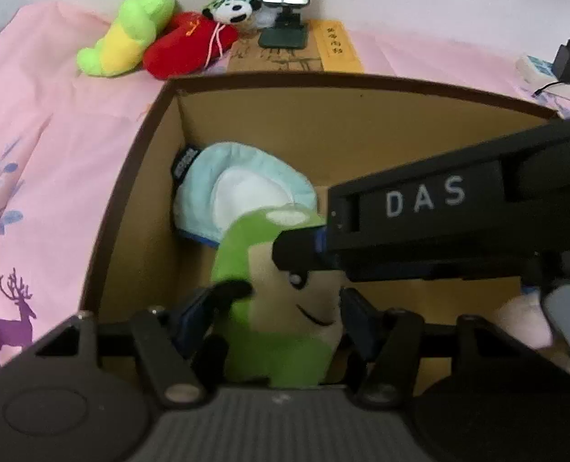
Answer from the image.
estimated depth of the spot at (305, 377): 139 mm.
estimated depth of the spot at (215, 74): 195 mm.
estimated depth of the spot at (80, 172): 294 mm.
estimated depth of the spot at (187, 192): 214 mm.
